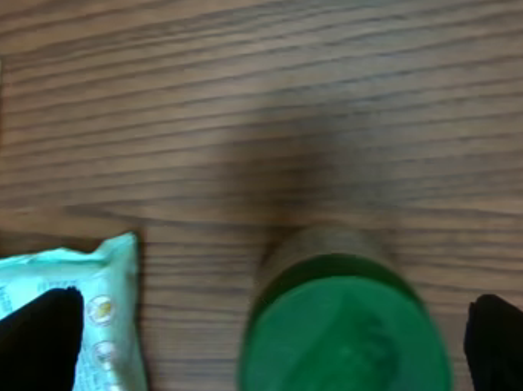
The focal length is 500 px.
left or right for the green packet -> left
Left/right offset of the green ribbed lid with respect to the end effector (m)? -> right by 0.019 m
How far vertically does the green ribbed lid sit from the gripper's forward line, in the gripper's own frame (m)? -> down by 0.040 m
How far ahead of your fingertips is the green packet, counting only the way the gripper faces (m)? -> roughly 0.096 m
